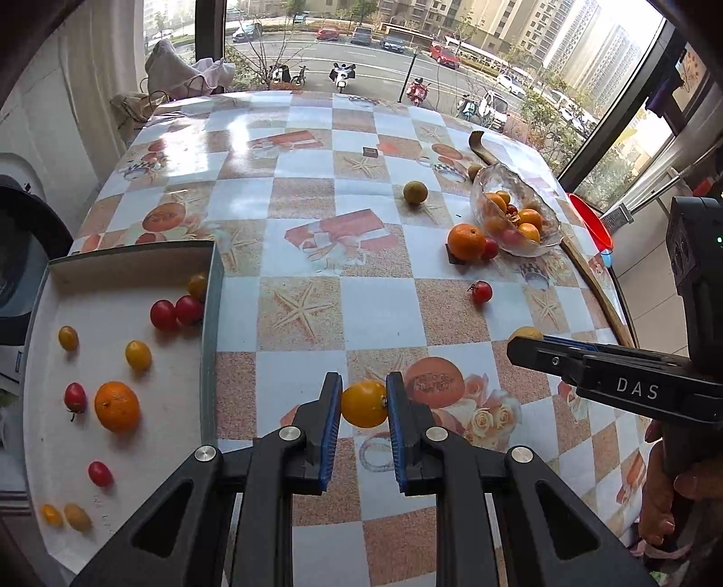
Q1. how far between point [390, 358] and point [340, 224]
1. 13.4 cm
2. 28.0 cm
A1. 1

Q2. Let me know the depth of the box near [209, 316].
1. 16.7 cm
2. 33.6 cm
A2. 1

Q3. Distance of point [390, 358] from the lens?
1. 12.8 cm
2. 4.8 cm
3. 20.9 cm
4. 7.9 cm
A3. 3

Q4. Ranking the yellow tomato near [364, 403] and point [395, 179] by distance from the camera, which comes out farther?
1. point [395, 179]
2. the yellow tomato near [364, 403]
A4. 1

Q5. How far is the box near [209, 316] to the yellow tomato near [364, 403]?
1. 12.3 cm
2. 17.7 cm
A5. 1

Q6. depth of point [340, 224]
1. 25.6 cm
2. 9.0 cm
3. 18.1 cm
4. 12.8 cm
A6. 1

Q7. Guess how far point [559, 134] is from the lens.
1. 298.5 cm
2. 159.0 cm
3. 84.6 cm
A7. 2

